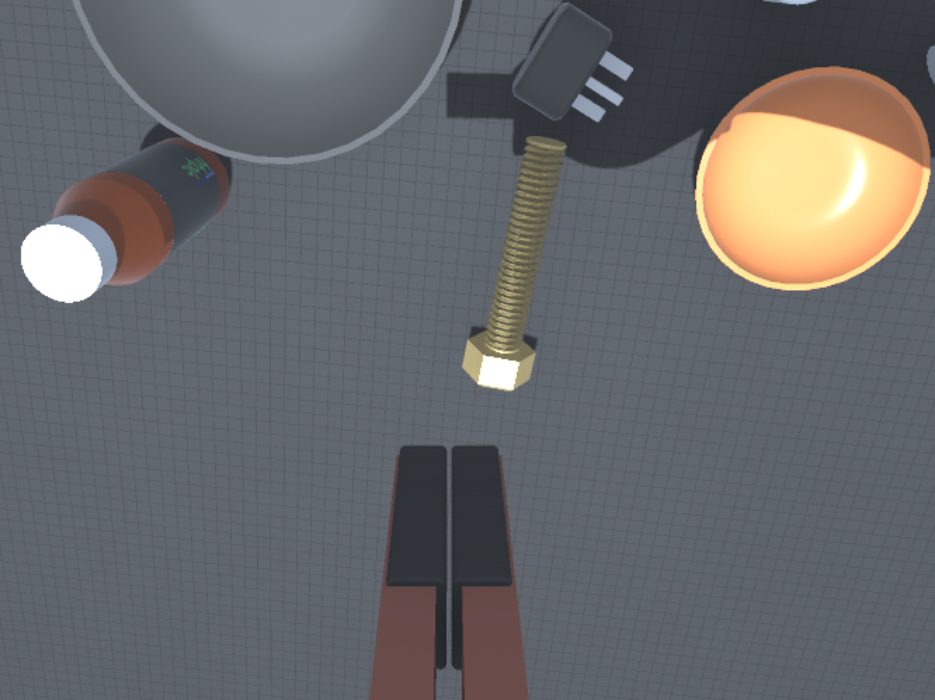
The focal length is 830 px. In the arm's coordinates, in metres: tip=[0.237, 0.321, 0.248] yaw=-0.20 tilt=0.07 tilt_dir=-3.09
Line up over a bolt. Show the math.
Bolt: pixel (517, 275)
Where the gripper would land: (483, 187)
Offset right in the image ≈ 0.018 m
Offset up in the image ≈ -0.038 m
Image right, in the arm's axes = (cos(yaw), sin(yaw)) = (cos(-0.20), sin(-0.20)) = (0.980, -0.199)
Image up, in the arm's axes = (-sin(yaw), cos(yaw)) = (0.199, 0.980)
Move = offset right * image right + offset up * image up = 0.018 * (0.980, -0.199) + (-0.038) * (0.199, 0.980) = (0.010, -0.041) m
Target = tip + move = (0.237, 0.321) + (0.010, -0.041) = (0.247, 0.280) m
Length of the move = sqrt(0.010^2 + (-0.041)^2) = 0.042 m
Lined up already (within 0.02 m)? 0.042 >= 0.02, so no
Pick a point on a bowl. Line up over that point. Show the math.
Bowl: pixel (270, 35)
Where the gripper would land: (483, 187)
Offset right in the image ≈ -0.100 m
Offset up in the image ≈ 0.072 m
Image right, in the arm's axes = (cos(yaw), sin(yaw)) = (cos(-0.20), sin(-0.20)) = (0.980, -0.199)
Image up, in the arm's axes = (-sin(yaw), cos(yaw)) = (0.199, 0.980)
Move = offset right * image right + offset up * image up = -0.100 * (0.980, -0.199) + 0.072 * (0.199, 0.980) = (-0.084, 0.090) m
Target = tip + move = (0.237, 0.321) + (-0.084, 0.090) = (0.153, 0.411) m
Length of the move = sqrt((-0.084)^2 + 0.090^2) = 0.123 m
Lined up already (within 0.02 m)? 0.123 >= 0.02, so no
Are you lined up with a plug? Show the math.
Plug: pixel (569, 66)
Where the gripper would land: (483, 187)
Offset right in the image ≈ 0.037 m
Offset up in the image ≈ 0.061 m
Image right, in the arm's axes = (cos(yaw), sin(yaw)) = (cos(-0.20), sin(-0.20)) = (0.980, -0.199)
Image up, in the arm's axes = (-sin(yaw), cos(yaw)) = (0.199, 0.980)
Move = offset right * image right + offset up * image up = 0.037 * (0.980, -0.199) + 0.061 * (0.199, 0.980) = (0.048, 0.052) m
Target = tip + move = (0.237, 0.321) + (0.048, 0.052) = (0.285, 0.373) m
Length of the move = sqrt(0.048^2 + 0.052^2) = 0.071 m
Lined up (within 0.02 m)? 0.071 >= 0.02, so no
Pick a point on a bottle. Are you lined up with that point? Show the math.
Bottle: pixel (125, 219)
Where the gripper would land: (483, 187)
Offset right in the image ≈ -0.137 m
Offset up in the image ≈ 0.010 m (measured in the arm's xy plane; from this camera angle, the point appears below the landing spot)
Image right, in the arm's axes = (cos(yaw), sin(yaw)) = (cos(-0.20), sin(-0.20)) = (0.980, -0.199)
Image up, in the arm's axes = (-sin(yaw), cos(yaw)) = (0.199, 0.980)
Move = offset right * image right + offset up * image up = -0.137 * (0.980, -0.199) + 0.010 * (0.199, 0.980) = (-0.132, 0.037) m
Target = tip + move = (0.237, 0.321) + (-0.132, 0.037) = (0.105, 0.358) m
Length of the move = sqrt((-0.132)^2 + 0.037^2) = 0.137 m
Lined up (within 0.02 m)? 0.137 >= 0.02, so no
